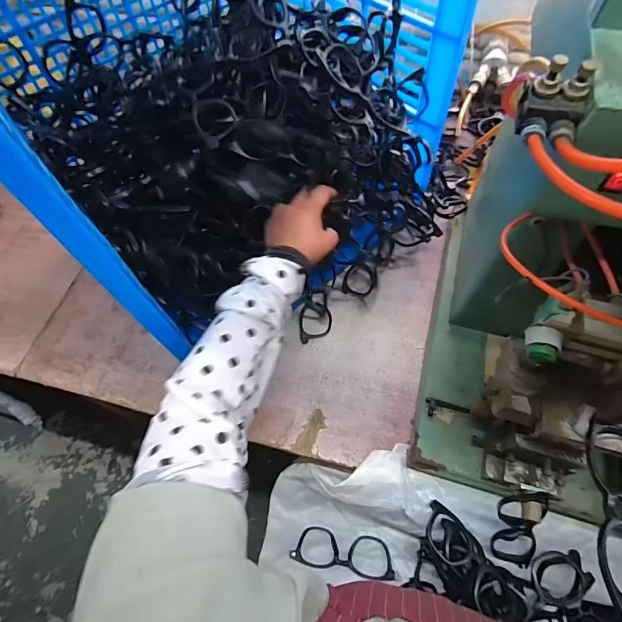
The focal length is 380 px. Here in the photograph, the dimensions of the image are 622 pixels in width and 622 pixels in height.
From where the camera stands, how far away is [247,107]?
47.9 centimetres

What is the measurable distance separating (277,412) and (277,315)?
170 millimetres

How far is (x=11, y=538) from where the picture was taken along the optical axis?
3.578 ft

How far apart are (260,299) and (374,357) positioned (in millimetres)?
225

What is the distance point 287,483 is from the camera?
0.569 metres

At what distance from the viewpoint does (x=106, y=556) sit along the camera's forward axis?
22.8 cm

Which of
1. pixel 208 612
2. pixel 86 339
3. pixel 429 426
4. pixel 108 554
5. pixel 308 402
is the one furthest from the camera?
pixel 86 339

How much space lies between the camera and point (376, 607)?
0.268 metres

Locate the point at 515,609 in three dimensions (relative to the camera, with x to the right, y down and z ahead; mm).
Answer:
(221, 322, 411)

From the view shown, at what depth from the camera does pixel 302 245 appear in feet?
1.475

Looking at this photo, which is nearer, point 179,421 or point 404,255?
point 179,421

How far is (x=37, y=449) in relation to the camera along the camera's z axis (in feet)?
3.997

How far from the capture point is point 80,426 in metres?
1.257

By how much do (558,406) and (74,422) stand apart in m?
1.372

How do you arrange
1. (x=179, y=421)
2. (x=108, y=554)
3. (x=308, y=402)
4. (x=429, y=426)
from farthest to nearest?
(x=308, y=402) → (x=429, y=426) → (x=179, y=421) → (x=108, y=554)

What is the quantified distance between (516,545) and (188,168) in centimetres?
58.7

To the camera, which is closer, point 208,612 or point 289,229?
point 208,612

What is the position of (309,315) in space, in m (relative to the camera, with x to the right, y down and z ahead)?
(-0.002, 0.007, 0.576)

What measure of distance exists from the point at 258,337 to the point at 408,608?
0.821 feet

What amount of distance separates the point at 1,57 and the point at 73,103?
0.080 m

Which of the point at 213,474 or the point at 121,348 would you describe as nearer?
the point at 213,474

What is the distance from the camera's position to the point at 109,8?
1.652ft

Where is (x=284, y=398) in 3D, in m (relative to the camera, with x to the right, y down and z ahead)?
(-0.036, 0.121, 0.523)
